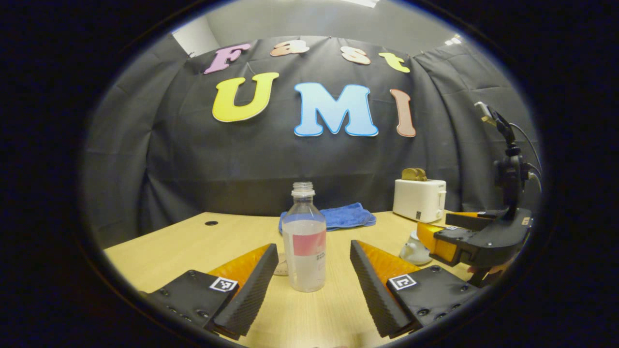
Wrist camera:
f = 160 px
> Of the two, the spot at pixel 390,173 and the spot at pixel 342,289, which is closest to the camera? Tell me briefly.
The spot at pixel 342,289 is closest.
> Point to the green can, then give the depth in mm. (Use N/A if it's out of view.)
N/A
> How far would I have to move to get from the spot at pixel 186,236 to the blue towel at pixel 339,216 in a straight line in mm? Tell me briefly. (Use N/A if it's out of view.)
I'd say 585 mm.
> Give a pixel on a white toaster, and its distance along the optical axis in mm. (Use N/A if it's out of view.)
419,199, 474 mm
